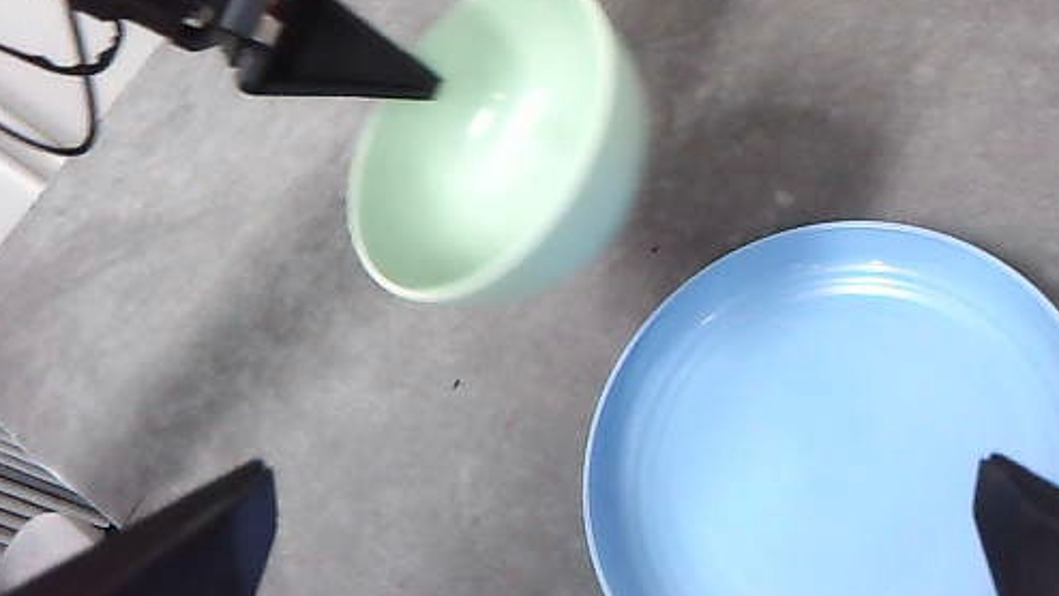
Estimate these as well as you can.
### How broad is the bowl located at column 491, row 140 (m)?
That'd be about 0.134 meters.

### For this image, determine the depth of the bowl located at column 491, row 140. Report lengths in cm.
It's 43.2 centimeters away.

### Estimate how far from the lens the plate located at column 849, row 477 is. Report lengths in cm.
The plate located at column 849, row 477 sits about 37.3 centimeters away.

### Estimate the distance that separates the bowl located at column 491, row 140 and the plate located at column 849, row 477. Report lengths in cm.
Straight line: 20.9 centimeters.

